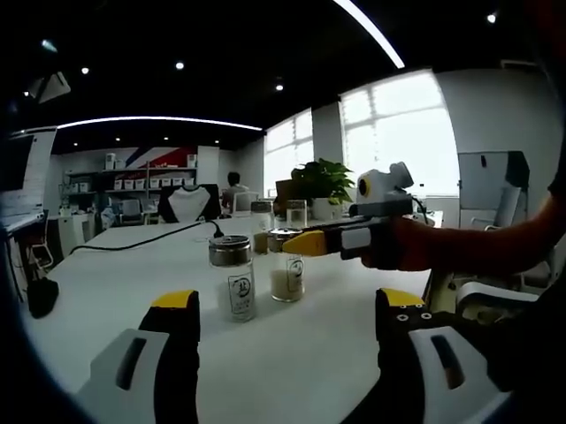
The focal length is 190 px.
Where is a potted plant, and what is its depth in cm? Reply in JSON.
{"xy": [321, 181], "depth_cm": 102.4}
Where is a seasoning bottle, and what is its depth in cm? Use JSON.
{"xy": [228, 251], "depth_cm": 16.4}
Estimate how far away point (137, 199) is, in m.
3.27
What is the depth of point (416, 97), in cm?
170.4
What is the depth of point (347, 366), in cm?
10.1
